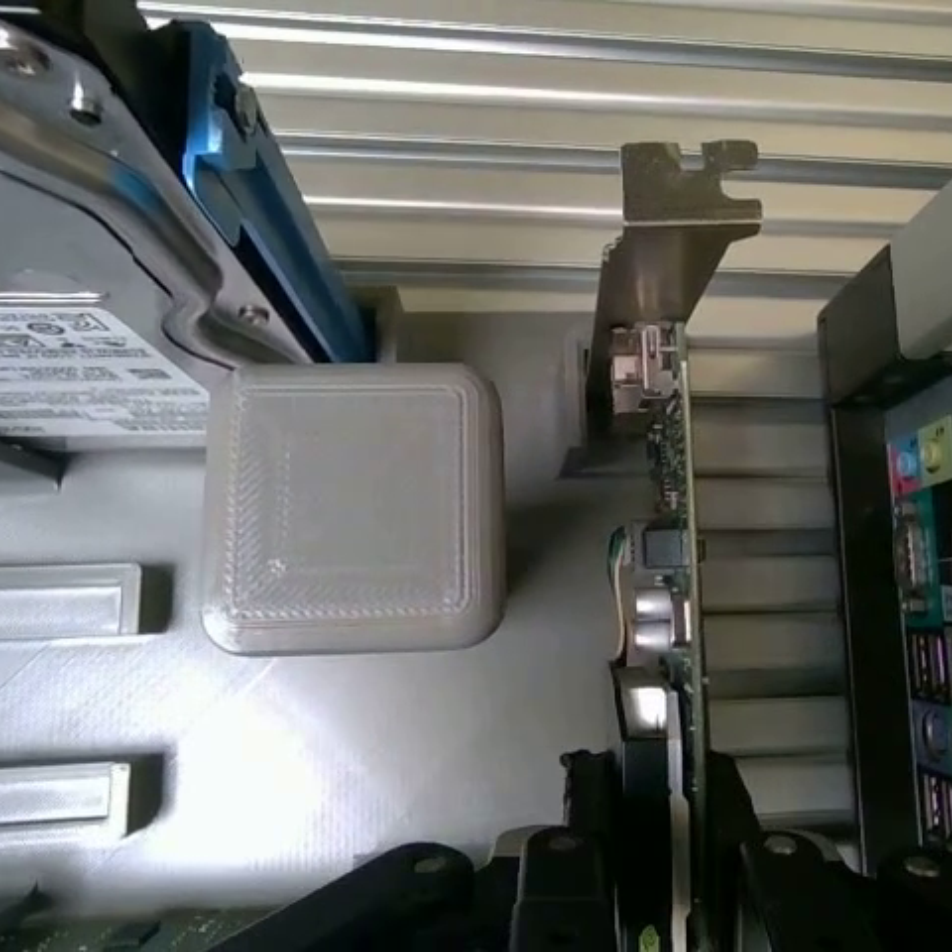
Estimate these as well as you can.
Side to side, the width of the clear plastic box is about 3 cm.
